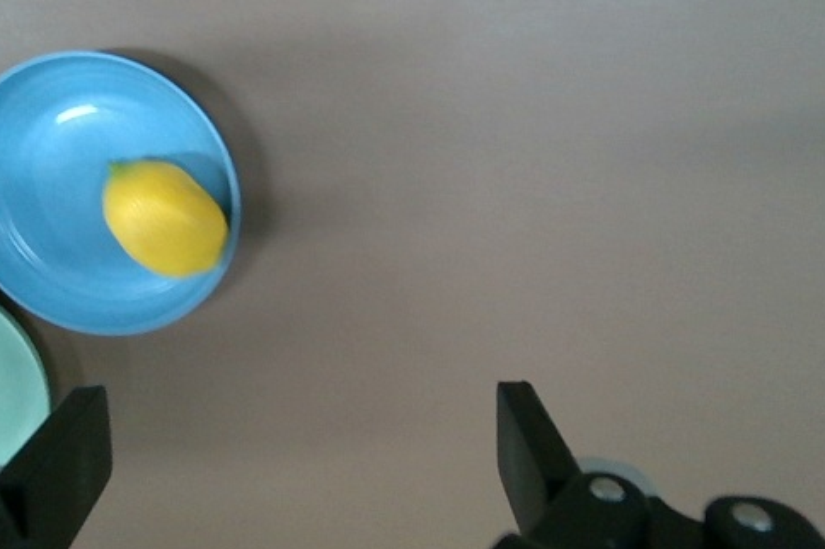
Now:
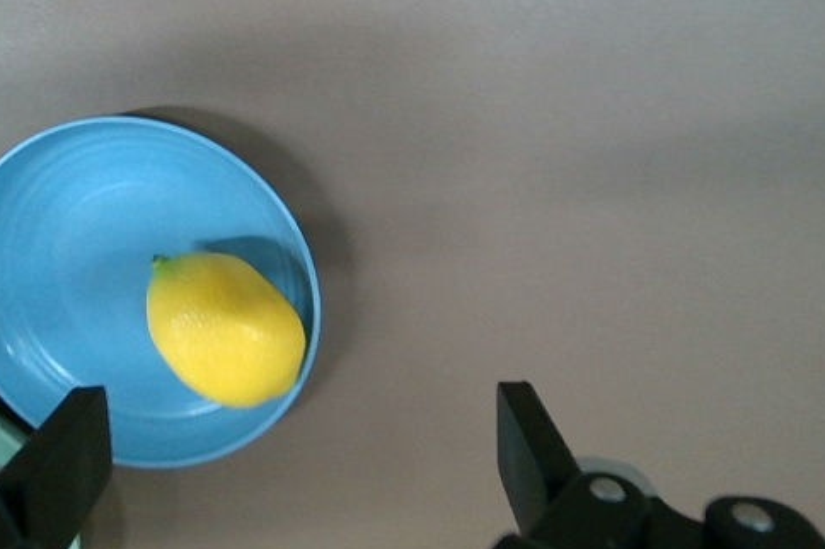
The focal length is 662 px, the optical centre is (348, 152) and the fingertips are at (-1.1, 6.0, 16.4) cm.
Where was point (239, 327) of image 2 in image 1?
[174, 214]
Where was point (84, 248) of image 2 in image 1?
[57, 158]
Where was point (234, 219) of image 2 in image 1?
[176, 138]
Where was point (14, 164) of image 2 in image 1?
[3, 89]
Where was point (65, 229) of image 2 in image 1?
[43, 143]
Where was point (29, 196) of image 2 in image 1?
[15, 116]
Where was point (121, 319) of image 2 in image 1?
[83, 215]
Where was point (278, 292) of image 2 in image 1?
[204, 189]
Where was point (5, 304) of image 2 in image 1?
out of view
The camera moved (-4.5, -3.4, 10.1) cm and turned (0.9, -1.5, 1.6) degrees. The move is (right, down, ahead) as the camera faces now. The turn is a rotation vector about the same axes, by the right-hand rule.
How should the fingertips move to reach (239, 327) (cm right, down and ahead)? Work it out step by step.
In image 1: (174, 214)
Lens distortion: small
With the camera's turn undone = (174, 214) rotated by (-0.9, 1.5, -1.6) degrees = (194, 229)
Parallax in y = 229 - 327 = -98 px
Pixels from centre = 229 - 152 = 77 px
Depth = (focal length * move down - pixels from centre * move ahead) / parallax = (662 * (-3.4) - 77 * 10.1) / (-98) = (-2250.8 - 777.7) / (-98) = -3028.5 / (-98) = 30.9 cm
Right of the camera = (x - centre x) * depth / focal length = (239 - 348) * 30.9 / 662 = -5.1 cm
Down from the camera = (y - centre y) * depth / focal length = (327 - 152) * 30.9 / 662 = 8.2 cm
Offset = (right, down, depth) - fingertips = (-5.1, 8.2, 30.9) - (-1.1, 6.0, 16.4) = (-4.0, 2.2, 14.5) cm
Is that point where the fingertips would close? no
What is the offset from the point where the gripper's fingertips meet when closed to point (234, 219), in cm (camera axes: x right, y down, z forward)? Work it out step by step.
In image 1: (176, 138)
Lens distortion: small
With the camera's turn undone = (176, 138) rotated by (-0.9, 1.5, -1.6) degrees = (194, 153)
Parallax in y = 153 - 219 = -66 px
Pixels from centre = 153 - 152 = 1 px
Depth = (focal length * move down - pixels from centre * move ahead) / parallax = (662 * (-3.4) - 1 * 10.1) / (-66) = (-2250.8 - 10.1) / (-66) = -2260.9 / (-66) = 34.3 cm
Right of the camera = (x - centre x) * depth / focal length = (234 - 348) * 34.3 / 662 = -5.9 cm
Down from the camera = (y - centre y) * depth / focal length = (219 - 152) * 34.3 / 662 = 3.5 cm
Offset = (right, down, depth) - fingertips = (-5.9, 3.5, 34.3) - (-1.1, 6.0, 16.4) = (-4.8, -2.5, 17.9) cm
Is that point where the fingertips would close? no
